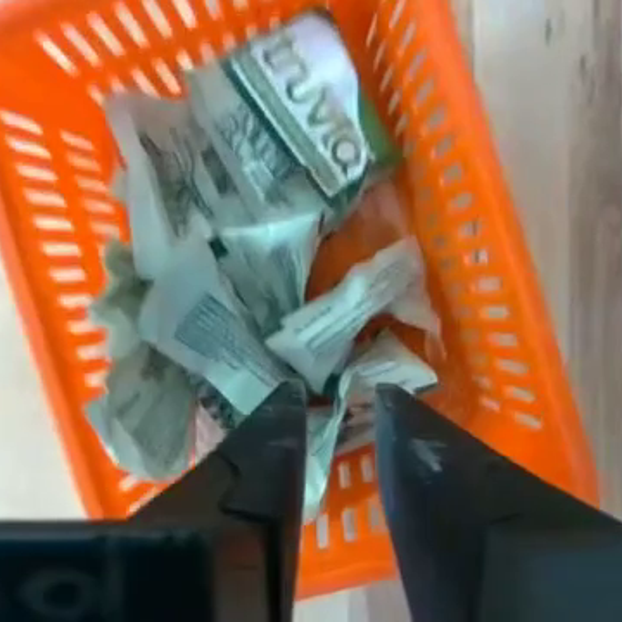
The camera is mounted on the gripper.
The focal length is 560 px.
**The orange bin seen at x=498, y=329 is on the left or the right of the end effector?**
right

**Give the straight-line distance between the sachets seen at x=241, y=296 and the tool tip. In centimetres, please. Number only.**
4.8

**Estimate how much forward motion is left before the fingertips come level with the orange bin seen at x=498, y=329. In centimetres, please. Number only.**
2.8

